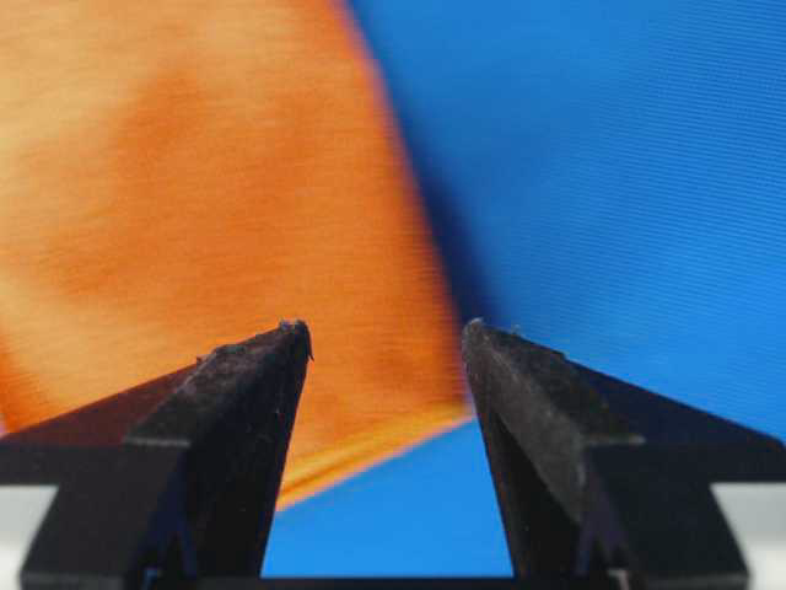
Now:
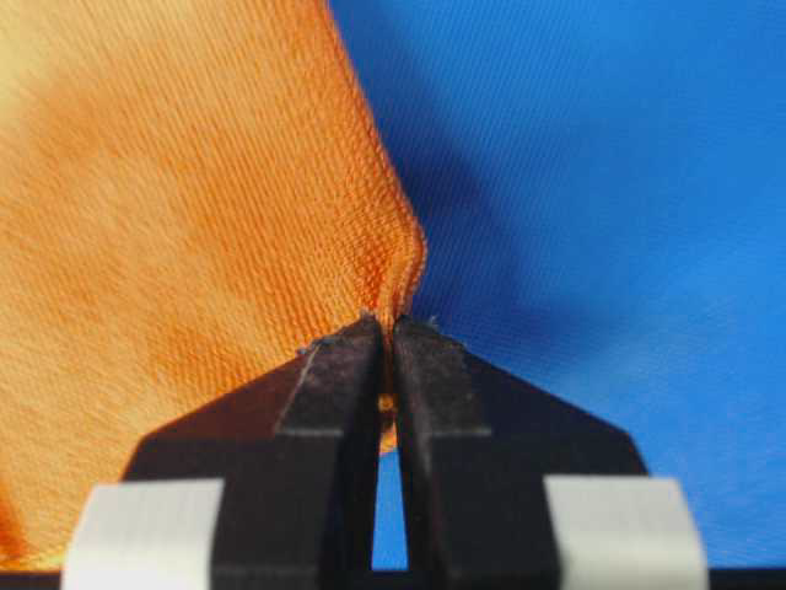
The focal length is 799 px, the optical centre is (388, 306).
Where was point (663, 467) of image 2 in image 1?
hidden
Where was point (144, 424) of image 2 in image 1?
hidden
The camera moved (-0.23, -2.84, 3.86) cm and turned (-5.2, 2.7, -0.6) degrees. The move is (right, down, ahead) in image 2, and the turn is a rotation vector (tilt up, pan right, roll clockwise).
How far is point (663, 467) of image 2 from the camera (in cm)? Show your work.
In image 1: hidden, so can't triangulate
Depth by eye ≈ 19.2 cm
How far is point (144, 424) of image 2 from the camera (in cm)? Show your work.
In image 1: hidden, so can't triangulate
Depth by eye ≈ 18.6 cm
